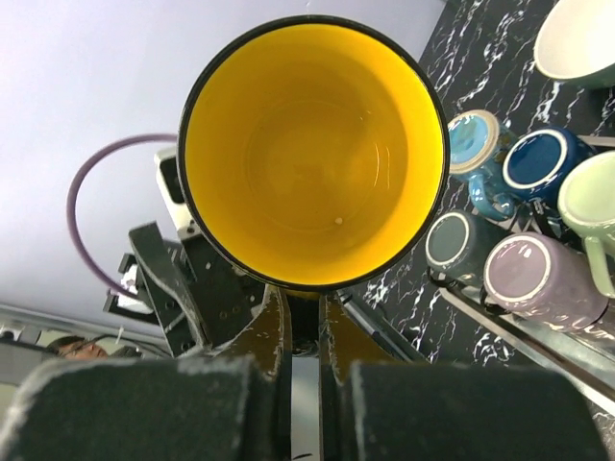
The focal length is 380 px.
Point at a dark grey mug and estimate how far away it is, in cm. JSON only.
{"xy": [459, 242], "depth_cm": 45.1}
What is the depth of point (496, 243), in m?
0.447
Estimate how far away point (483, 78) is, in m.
0.649
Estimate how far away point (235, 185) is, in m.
0.139
